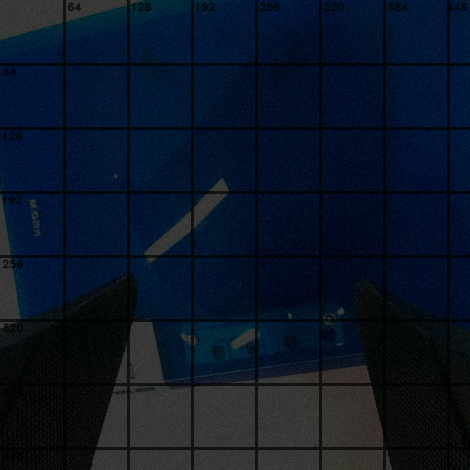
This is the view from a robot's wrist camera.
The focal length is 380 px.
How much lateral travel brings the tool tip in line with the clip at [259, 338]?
right 0.7 centimetres

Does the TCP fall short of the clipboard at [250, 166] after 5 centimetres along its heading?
yep

